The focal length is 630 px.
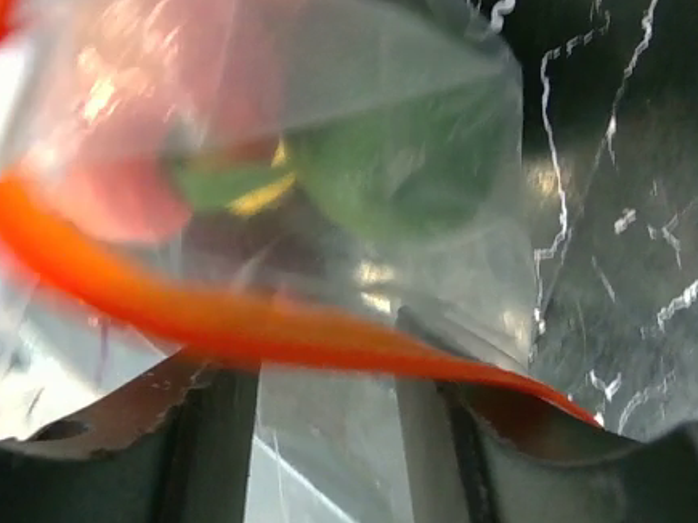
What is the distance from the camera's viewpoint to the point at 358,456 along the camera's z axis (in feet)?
1.153

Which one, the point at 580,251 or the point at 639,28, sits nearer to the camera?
the point at 639,28

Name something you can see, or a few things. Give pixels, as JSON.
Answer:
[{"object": "strip", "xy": [212, 315]}]

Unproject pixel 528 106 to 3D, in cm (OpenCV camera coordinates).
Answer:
(5.7, -5.0, 20.0)

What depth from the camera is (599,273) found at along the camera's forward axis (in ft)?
0.686

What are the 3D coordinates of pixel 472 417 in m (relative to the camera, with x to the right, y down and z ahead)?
(0.016, 0.020, 0.083)

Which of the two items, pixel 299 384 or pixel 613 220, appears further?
pixel 299 384

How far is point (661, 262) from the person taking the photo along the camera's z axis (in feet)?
0.634

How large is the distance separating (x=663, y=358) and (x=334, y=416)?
18.9 centimetres

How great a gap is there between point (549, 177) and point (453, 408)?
5.38 inches

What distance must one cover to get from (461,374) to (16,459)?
7.1 centimetres

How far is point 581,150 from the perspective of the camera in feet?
0.639

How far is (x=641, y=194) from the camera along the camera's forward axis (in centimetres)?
18.9

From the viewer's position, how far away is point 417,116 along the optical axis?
213mm

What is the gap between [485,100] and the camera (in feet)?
0.681

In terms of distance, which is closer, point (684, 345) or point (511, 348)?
point (684, 345)

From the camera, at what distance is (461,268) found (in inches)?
9.30

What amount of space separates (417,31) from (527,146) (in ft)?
0.170
